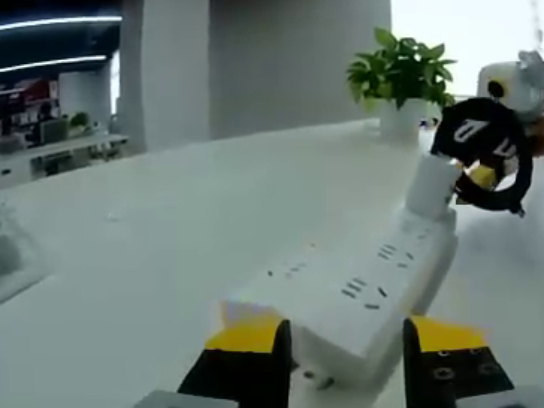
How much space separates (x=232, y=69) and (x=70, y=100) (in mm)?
3200

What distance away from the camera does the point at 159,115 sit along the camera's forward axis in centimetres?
252.4

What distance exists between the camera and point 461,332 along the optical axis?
0.081m

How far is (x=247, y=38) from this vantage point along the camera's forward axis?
3.145m

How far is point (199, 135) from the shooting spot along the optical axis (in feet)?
9.290

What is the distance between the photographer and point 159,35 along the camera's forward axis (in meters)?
2.303

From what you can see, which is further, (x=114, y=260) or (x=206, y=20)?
(x=206, y=20)

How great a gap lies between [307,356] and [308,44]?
9.549 feet

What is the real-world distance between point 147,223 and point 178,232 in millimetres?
62

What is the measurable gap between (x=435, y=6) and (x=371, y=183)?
6.936ft

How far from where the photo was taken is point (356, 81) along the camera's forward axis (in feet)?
3.193

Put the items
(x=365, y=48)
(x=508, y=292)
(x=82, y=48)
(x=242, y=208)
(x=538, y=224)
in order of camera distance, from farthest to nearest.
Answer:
(x=82, y=48)
(x=365, y=48)
(x=242, y=208)
(x=538, y=224)
(x=508, y=292)

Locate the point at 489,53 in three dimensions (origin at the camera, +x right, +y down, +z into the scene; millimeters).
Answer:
(1403, -993, 1540)

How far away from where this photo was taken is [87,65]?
444.7cm

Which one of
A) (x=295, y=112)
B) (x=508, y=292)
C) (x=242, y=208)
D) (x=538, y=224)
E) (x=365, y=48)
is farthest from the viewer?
(x=295, y=112)

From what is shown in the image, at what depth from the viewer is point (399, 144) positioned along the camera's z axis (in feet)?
2.404

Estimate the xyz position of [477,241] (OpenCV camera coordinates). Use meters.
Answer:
(0.173, 0.037, 0.228)

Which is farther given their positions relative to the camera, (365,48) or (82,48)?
(82,48)

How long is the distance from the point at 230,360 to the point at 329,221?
25.3 cm

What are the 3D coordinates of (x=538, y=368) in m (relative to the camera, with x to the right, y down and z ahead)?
(0.118, 0.085, 0.094)

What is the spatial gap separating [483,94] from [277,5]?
3088 millimetres

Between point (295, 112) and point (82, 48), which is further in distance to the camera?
point (82, 48)

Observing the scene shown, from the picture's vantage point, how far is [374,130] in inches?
39.25
